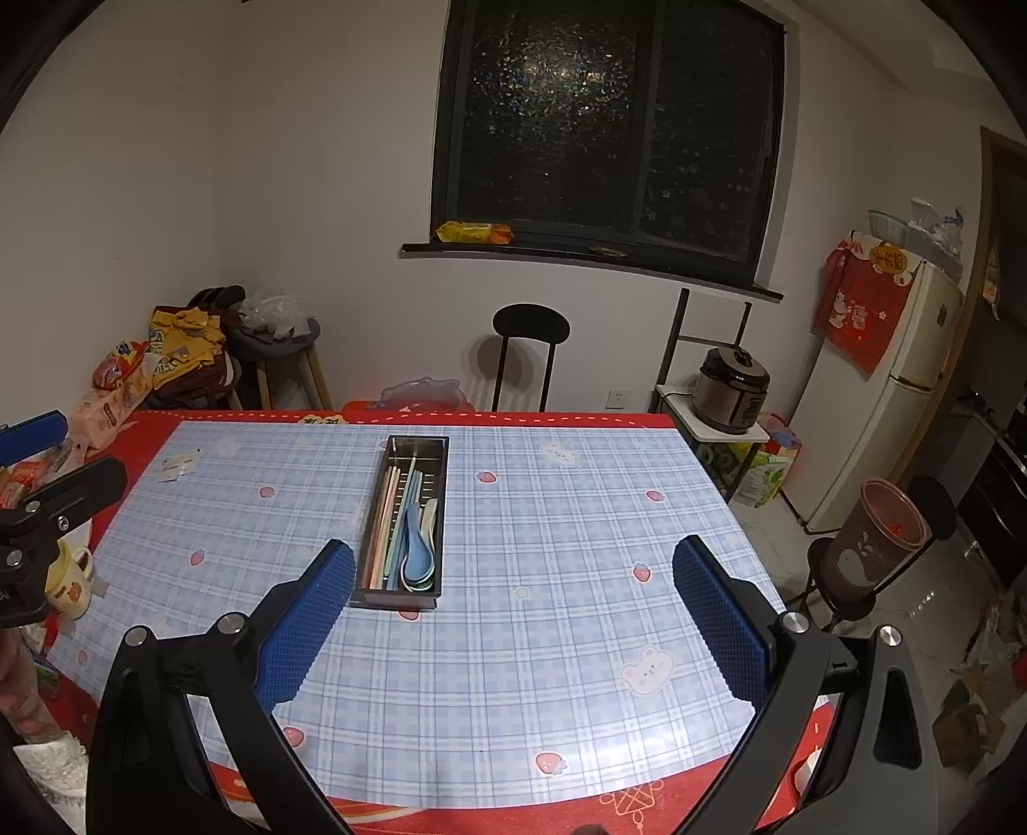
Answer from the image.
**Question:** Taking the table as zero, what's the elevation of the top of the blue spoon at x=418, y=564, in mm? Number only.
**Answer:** 34

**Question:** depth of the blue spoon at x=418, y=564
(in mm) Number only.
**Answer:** 434

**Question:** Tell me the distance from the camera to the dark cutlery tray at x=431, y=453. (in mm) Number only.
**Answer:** 635

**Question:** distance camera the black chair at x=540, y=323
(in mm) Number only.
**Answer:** 1228

